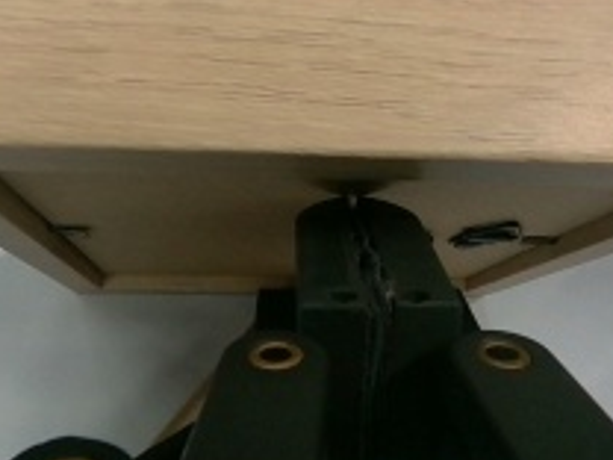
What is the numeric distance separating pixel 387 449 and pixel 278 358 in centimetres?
2.1

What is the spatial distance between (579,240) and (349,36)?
7.6 centimetres

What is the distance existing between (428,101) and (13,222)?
0.064 metres

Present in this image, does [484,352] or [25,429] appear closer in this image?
[484,352]

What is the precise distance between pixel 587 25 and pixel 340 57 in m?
0.031

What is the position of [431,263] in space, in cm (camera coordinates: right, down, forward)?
(1.6, 0.4, 8.1)

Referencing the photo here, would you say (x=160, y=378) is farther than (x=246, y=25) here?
Yes

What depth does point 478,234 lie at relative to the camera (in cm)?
12.5

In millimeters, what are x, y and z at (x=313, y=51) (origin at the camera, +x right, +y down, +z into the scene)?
(1, -20, 72)

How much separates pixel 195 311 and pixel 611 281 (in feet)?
0.429

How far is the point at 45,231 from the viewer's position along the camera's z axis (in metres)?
0.111

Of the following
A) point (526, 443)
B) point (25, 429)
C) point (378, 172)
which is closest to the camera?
point (526, 443)

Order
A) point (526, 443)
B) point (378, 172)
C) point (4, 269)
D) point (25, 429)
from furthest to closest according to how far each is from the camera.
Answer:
point (4, 269)
point (25, 429)
point (378, 172)
point (526, 443)

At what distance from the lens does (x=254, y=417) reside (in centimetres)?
6.0

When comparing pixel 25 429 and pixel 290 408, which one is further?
pixel 25 429

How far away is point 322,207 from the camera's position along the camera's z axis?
95 millimetres

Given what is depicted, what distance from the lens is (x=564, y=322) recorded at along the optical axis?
0.637 ft

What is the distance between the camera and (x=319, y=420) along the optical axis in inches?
2.36

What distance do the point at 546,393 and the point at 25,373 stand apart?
0.474 ft

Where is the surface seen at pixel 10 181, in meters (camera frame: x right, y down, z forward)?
(-0.041, -0.007, 0.088)

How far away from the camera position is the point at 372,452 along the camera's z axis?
0.079 meters

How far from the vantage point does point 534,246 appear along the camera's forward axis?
0.486 feet

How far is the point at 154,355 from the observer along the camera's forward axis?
175 millimetres
